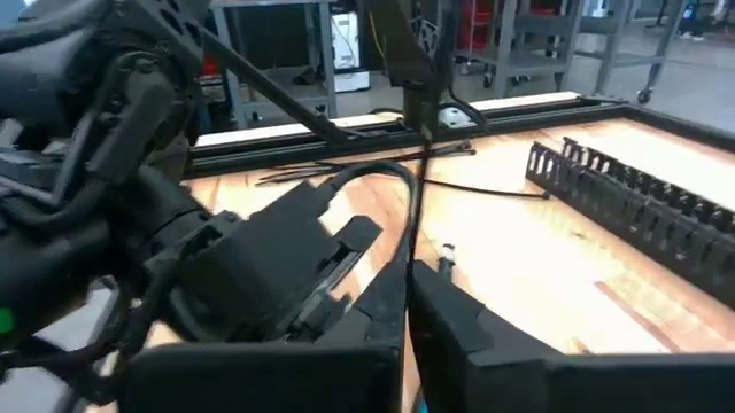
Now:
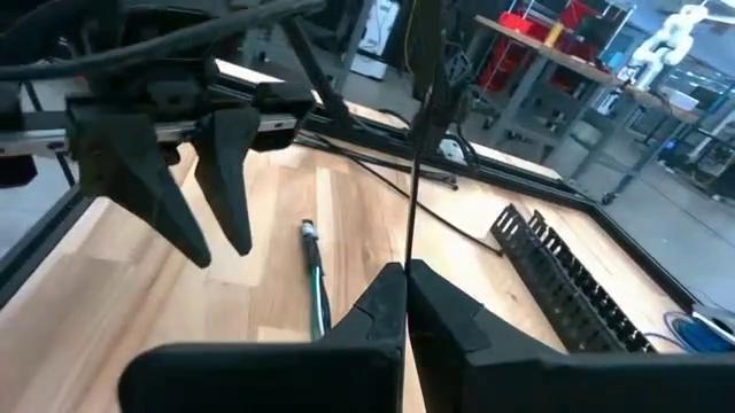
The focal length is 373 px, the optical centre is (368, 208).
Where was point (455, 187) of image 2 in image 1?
[472, 151]
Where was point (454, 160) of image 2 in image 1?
[460, 126]
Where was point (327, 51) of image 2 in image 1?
[310, 84]
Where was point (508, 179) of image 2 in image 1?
[523, 120]
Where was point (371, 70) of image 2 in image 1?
[356, 83]
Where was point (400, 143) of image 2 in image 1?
[400, 134]
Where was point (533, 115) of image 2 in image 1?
[528, 51]
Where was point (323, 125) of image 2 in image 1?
[319, 150]
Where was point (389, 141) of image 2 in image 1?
[389, 136]
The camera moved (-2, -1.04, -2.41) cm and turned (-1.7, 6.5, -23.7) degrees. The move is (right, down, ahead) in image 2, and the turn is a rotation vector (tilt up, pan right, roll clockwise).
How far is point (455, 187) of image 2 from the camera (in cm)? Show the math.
In image 1: (472, 151)
Lens distortion: small
Without the rotation = (472, 151) rotated by (1.7, -6.5, 23.7) degrees = (445, 179)
Parallax in x = 445 - 455 = -10 px
Pixels from centre = 445 - 368 = 77 px
Depth = (focal length * move right - pixels from centre * move ahead) / parallax = (373 * (-2) - 77 * (-2.41)) / (-10) = (-746 - (-185.57)) / (-10) = -560.43 / (-10) = 56.0 cm
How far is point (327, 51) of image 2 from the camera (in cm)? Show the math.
In image 1: (310, 84)
Lens distortion: small
Without the rotation = (310, 84) rotated by (1.7, -6.5, 23.7) degrees = (325, 48)
Parallax in y = 48 - 51 = -3 px, too small to triangulate
Depth ≈ 258.7 cm
